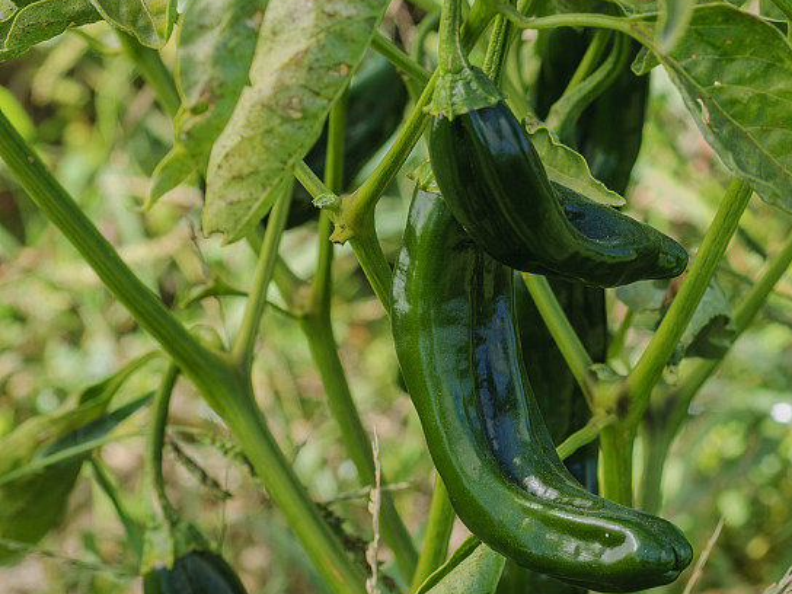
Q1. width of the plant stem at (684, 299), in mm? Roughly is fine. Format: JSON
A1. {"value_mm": 7}

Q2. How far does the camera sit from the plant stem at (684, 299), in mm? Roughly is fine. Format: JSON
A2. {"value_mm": 504}

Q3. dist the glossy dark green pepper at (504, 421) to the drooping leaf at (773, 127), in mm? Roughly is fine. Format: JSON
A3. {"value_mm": 107}

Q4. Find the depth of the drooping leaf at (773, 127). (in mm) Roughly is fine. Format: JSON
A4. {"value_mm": 435}

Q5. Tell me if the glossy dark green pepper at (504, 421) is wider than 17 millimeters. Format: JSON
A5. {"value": true}

